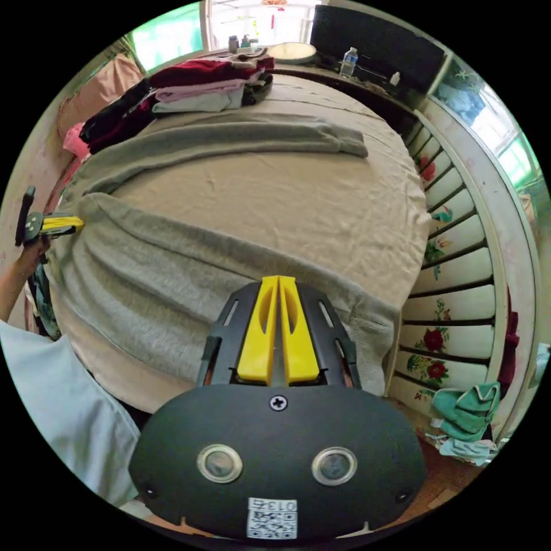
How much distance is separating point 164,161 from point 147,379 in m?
0.466

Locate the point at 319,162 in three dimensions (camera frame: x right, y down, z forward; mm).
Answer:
(93, -254, 286)

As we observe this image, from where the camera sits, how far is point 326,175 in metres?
0.279

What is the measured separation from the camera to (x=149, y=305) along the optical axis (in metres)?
0.207

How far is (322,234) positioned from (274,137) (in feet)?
0.814

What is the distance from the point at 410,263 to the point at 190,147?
548mm

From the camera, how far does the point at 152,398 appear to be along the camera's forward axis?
177mm

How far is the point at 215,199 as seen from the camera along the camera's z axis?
10.12 inches

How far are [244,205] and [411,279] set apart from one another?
0.344 meters

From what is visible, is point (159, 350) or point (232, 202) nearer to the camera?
point (159, 350)

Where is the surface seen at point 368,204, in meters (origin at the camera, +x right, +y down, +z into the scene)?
(0.184, -0.151, 0.273)

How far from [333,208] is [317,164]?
119 mm

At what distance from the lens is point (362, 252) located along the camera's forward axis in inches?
9.94

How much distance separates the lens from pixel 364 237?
0.258 m

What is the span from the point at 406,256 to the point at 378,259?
0.079 m

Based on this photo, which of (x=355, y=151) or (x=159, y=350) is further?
(x=355, y=151)

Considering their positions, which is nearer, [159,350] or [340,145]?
[159,350]

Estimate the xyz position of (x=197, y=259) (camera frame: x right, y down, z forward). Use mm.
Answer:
(-119, -30, 222)

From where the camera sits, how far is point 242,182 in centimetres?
26.6

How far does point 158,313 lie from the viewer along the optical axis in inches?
8.16

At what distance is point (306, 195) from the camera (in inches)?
10.50
